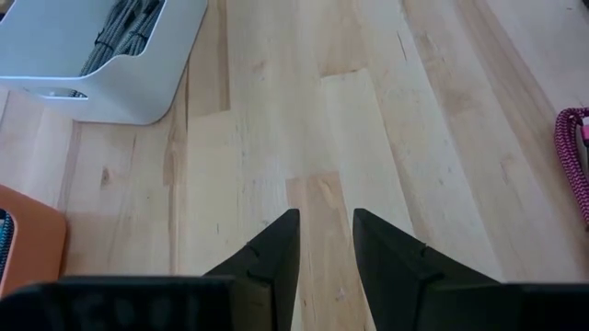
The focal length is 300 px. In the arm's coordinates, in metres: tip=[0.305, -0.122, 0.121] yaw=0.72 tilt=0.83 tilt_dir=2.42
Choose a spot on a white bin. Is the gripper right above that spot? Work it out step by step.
White bin: at (50, 28)
Where the gripper would land: (335, 268)
Gap right in the image ≈ -0.266 m
Gap up in the image ≈ 0.226 m
Image right, in the arm's axes = (cos(yaw), sin(yaw)) = (cos(0.72), sin(0.72)) = (0.752, 0.659)
Image up, in the arm's axes = (-sin(yaw), cos(yaw)) = (-0.659, 0.752)
Move = gap right × image right + gap up × image up = -0.266 × (0.752, 0.659) + 0.226 × (-0.659, 0.752) = (-0.349, -0.005) m
New position = tip + move = (0.305, -0.122) + (-0.349, -0.005) = (-0.044, -0.127) m
Length of the move = √((-0.349)² + (-0.005)²) = 0.349 m
Lined up (within 0.02 m)? 0.349 ≥ 0.02, so no
